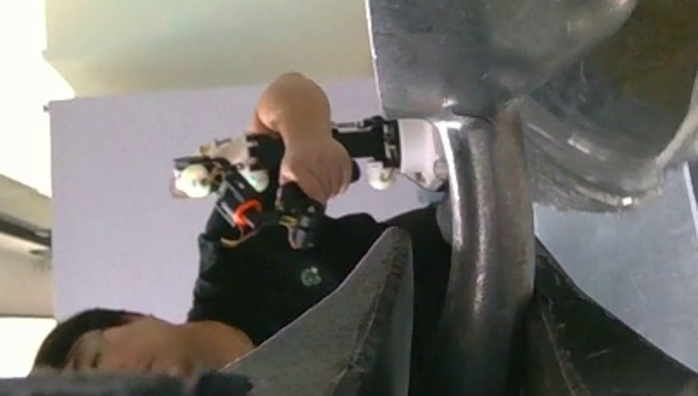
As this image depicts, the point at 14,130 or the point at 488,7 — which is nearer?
the point at 488,7

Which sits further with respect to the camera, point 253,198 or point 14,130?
point 14,130

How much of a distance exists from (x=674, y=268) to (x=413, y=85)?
0.450 metres

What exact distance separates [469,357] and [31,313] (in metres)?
4.110

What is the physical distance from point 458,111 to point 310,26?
199.6cm

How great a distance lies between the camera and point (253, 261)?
1.069 m

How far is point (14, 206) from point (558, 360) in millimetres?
3580

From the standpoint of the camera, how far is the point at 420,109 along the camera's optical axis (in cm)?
10.6

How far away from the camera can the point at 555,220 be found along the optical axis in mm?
733

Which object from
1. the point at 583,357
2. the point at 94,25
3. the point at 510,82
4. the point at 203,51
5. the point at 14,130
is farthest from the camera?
the point at 14,130

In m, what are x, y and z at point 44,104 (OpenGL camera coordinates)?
(-0.908, 0.287, -2.395)

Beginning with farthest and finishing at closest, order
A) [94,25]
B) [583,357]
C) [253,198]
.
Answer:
[94,25], [253,198], [583,357]

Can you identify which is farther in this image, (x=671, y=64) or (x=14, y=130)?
(x=14, y=130)

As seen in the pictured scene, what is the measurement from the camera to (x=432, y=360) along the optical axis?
10.5 cm

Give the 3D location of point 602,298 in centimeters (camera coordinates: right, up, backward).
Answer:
(22.1, -8.8, -63.1)

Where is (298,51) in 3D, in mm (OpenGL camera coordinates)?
(-140, 426, -2179)

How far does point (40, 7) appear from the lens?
1.905 m

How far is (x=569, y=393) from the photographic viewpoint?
0.233 feet

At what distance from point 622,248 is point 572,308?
513 mm

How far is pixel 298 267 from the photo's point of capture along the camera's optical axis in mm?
1065

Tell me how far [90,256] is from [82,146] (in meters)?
0.332

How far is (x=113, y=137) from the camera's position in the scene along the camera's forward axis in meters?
2.236

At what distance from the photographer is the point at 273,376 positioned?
8.1cm
